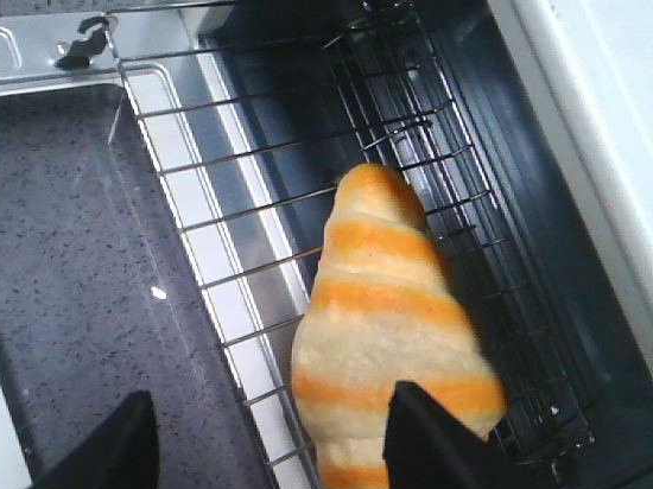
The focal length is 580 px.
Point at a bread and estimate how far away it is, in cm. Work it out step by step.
Location: (382, 323)
Edges: (296, 401), (474, 331)
Span in the image = sqrt((474 - 296)^2 + (401 - 331)^2) = 191 px
Real span ≈ 7.4 cm
Distance = focal length * real span / span in the image = 580 * 7.4 / 191 = 22.5 cm
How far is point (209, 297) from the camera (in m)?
0.255
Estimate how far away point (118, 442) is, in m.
0.091
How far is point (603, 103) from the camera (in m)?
0.150
